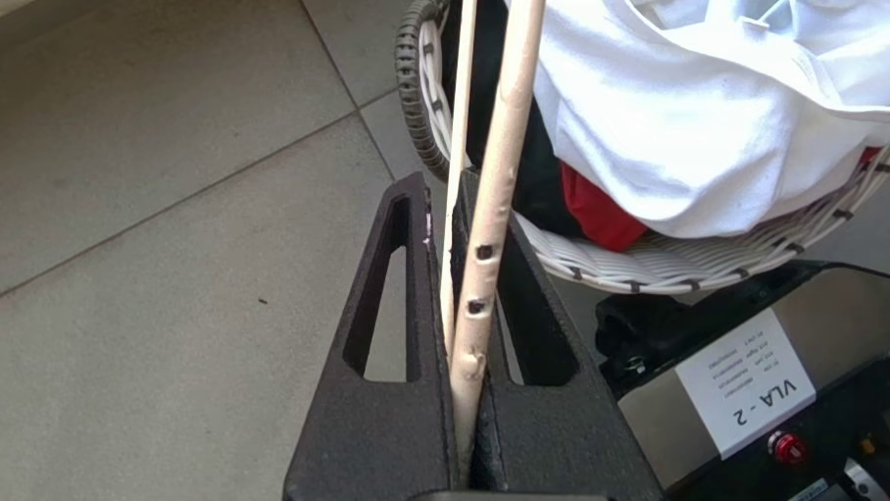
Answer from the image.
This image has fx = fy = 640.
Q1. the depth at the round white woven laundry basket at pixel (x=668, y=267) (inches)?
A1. 19 in

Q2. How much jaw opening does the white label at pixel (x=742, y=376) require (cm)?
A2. 11 cm

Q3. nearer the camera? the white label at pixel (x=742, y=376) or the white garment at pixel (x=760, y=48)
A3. The white garment

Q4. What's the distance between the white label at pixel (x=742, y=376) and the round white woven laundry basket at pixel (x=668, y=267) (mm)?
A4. 164 mm

